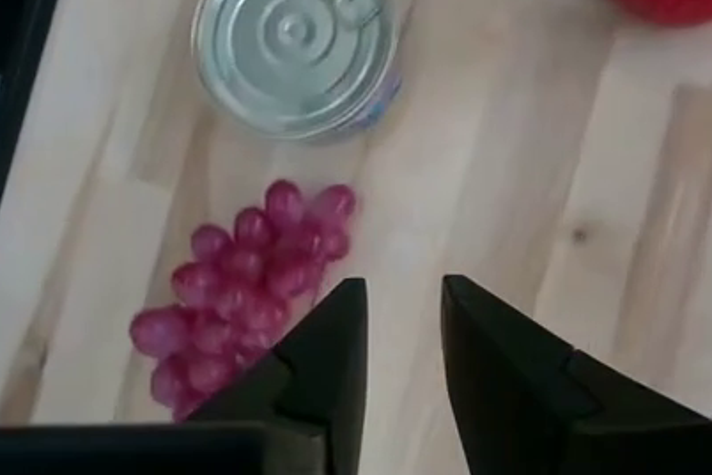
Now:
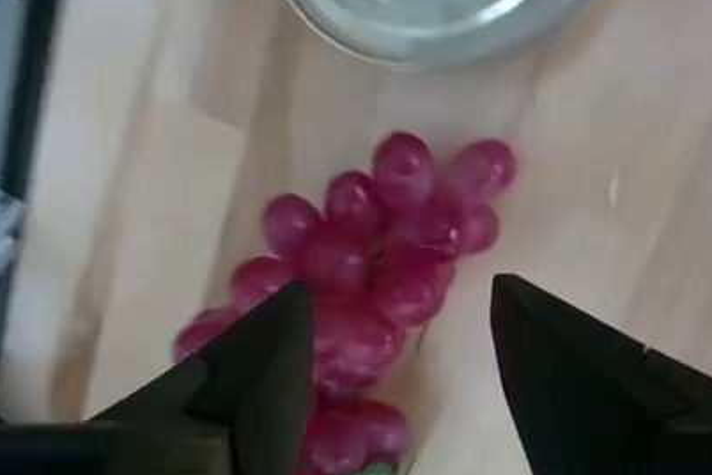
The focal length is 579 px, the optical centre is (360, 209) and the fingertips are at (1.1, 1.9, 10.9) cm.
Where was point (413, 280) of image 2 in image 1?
[293, 273]
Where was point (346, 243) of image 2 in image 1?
[249, 254]
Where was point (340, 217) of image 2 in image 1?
[244, 237]
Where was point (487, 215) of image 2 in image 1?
[340, 232]
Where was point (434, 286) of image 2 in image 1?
[307, 275]
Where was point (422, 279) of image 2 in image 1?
[299, 272]
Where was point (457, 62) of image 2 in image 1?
[313, 133]
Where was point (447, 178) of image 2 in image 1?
[313, 209]
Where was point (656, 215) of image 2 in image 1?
[442, 228]
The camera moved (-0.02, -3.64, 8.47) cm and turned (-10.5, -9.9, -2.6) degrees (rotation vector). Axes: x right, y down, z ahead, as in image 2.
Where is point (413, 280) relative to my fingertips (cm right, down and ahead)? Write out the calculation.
Same point in image 1: (293, 273)
Lens distortion: small
Corrected for the turn = (293, 273) rotated by (10.5, 9.9, 2.6) degrees = (393, 165)
Disparity in y = 165 - 280 = -115 px
Pixels from centre = 165 - 209 = -44 px
Depth = (focal length · move down - pixels from centre · move ahead) / disparity = (579 · (-3.64) - (-44) · 8.47) / (-115) = (-2107.56 - (-372.68)) / (-115) = -1734.88 / (-115) = 15.1 cm
Right of the camera = (x - centre x) · depth / focal length = (413 - 360) · 15.1 / 579 = 1.4 cm
Down from the camera = (y - centre y) · depth / focal length = (280 - 209) · 15.1 / 579 = 1.9 cm
From the fingertips = (right, down, depth) - fingertips = (1.4, 1.9, 15.1) - (1.1, 1.9, 10.9) = (0.3, 0.0, 4.2) cm
Would closing now pinch that exact spot? no
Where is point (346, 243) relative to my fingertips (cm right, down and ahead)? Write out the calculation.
Same point in image 1: (249, 254)
Lens distortion: small
Corrected for the turn = (249, 254) rotated by (10.5, 9.9, 2.6) degrees = (351, 145)
Disparity in y = 145 - 243 = -98 px
Pixels from centre = 145 - 209 = -64 px
Depth = (focal length · move down - pixels from centre · move ahead) / disparity = (579 · (-3.64) - (-64) · 8.47) / (-98) = (-2107.56 - (-542.08)) / (-98) = -1565.48 / (-98) = 16.0 cm
Right of the camera = (x - centre x) · depth / focal length = (346 - 360) · 16.0 / 579 = -0.4 cm
Down from the camera = (y - centre y) · depth / focal length = (243 - 209) · 16.0 / 579 = 0.9 cm
From the fingertips = (right, down, depth) - fingertips = (-0.4, 0.9, 16.0) - (1.1, 1.9, 10.9) = (-1.5, -1.0, 5.1) cm
Would closing now pinch that exact spot? no
